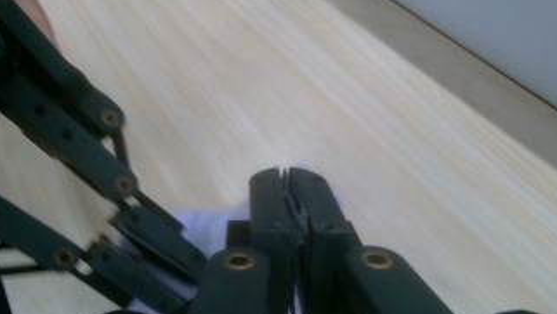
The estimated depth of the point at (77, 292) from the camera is 16.1 cm.
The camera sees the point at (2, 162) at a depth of 19.7 cm.
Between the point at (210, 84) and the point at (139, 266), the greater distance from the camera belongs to the point at (210, 84).
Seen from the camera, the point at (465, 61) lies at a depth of 22.4 cm.
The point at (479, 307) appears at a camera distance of 15.6 cm.
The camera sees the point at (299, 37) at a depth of 24.0 cm.
